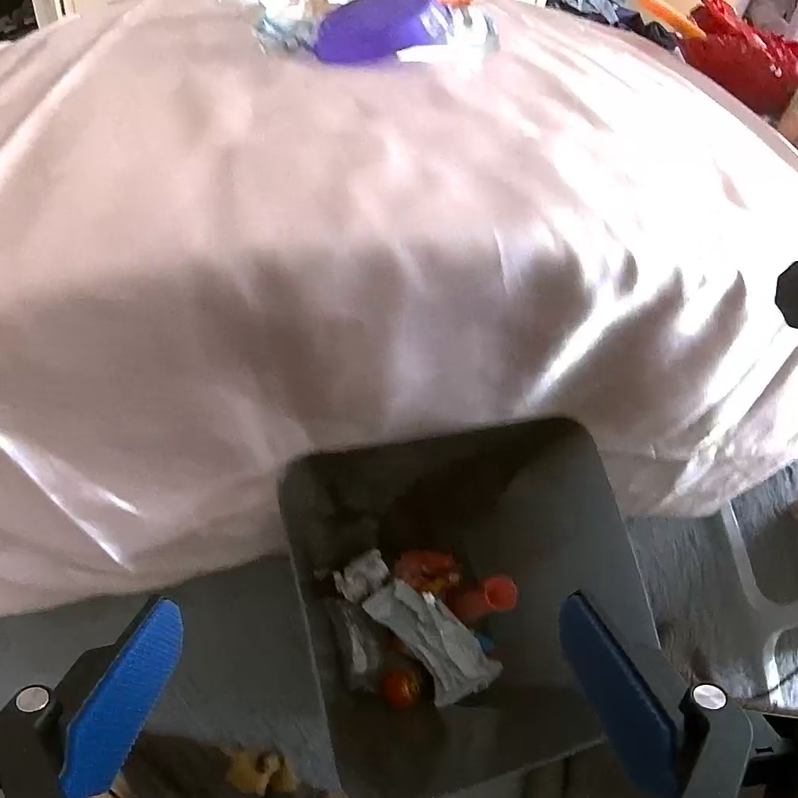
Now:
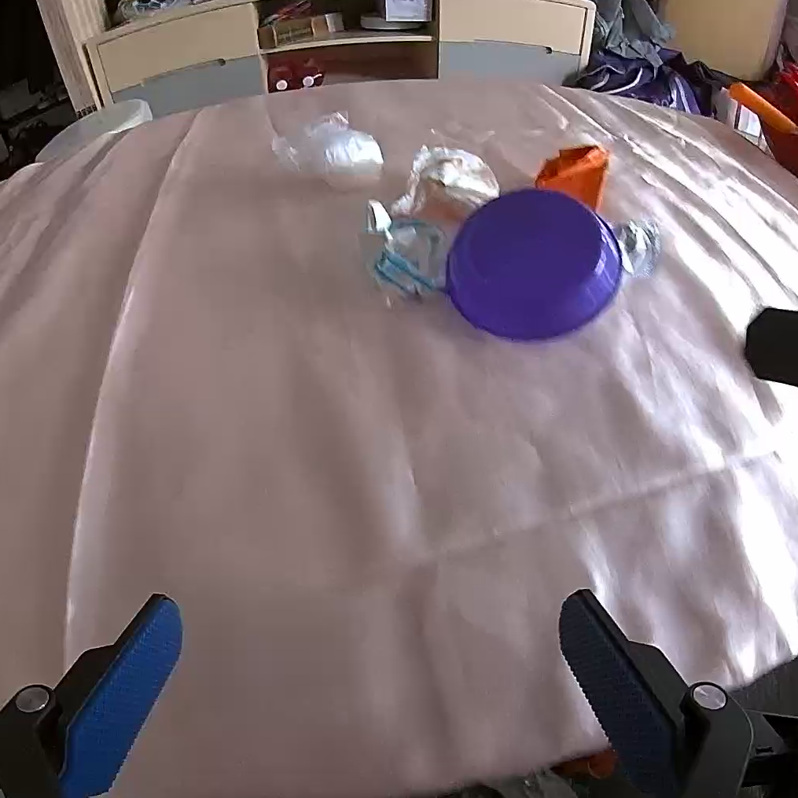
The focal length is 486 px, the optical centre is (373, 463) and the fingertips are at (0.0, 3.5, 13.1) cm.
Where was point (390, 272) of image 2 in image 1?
[267, 29]
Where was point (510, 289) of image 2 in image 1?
[353, 30]
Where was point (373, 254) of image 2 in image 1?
[256, 19]
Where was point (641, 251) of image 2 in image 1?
[476, 26]
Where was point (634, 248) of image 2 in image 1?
[471, 25]
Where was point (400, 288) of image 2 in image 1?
[272, 38]
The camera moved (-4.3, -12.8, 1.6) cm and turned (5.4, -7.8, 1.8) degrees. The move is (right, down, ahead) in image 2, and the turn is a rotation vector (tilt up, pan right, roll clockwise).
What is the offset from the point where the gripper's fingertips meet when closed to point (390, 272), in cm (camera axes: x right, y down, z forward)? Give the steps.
Match in image 1: (267, 29)
Lens distortion: too large to triangulate
Depth by eye ≈ 17.7 cm
Right of the camera ≈ 0.6 cm
Down from the camera ≈ -7.4 cm
From the fingertips = (right, down, depth) - fingertips = (0.6, -7.4, 17.7) - (0.0, 3.5, 13.1) = (0.6, -10.9, 4.6) cm
Between the fingers? no
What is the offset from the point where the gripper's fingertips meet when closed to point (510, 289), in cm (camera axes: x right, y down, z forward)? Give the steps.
Match in image 1: (353, 30)
Lens distortion: too large to triangulate
Depth by eye ≈ 16.6 cm
Right of the camera ≈ 5.1 cm
Down from the camera ≈ -6.4 cm
From the fingertips = (right, down, depth) - fingertips = (5.1, -6.4, 16.6) - (0.0, 3.5, 13.1) = (5.1, -9.9, 3.5) cm
Between the fingers? no
